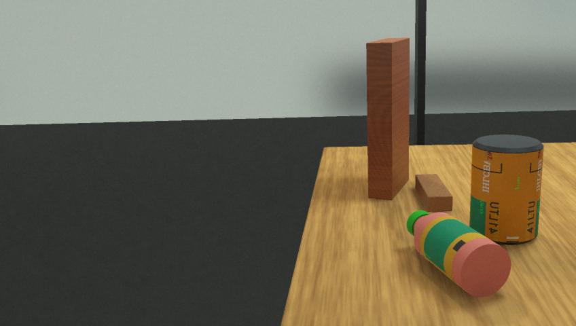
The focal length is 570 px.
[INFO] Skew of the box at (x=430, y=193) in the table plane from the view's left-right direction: 87°
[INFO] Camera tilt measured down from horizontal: 15°
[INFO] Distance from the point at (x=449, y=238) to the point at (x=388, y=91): 27.1 cm
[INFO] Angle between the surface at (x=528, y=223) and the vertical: 0°
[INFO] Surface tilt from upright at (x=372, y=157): 0°
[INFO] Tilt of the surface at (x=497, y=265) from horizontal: 90°
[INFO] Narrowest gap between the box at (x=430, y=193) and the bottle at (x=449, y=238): 10.1 cm
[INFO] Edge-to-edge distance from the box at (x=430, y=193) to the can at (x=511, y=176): 5.1 cm
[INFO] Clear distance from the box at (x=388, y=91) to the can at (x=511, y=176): 13.3 cm
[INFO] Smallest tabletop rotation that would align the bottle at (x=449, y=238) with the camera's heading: 14°
